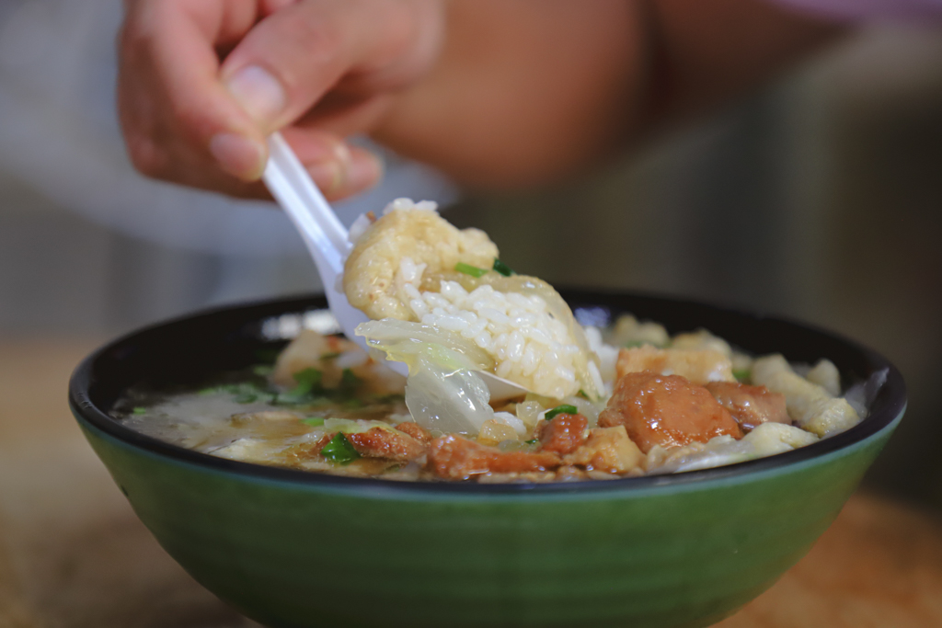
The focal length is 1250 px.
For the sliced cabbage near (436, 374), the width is 17 mm.
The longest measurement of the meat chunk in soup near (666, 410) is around 25 mm.
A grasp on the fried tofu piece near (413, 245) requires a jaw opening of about 30 mm.
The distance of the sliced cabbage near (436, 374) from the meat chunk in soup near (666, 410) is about 44 mm.
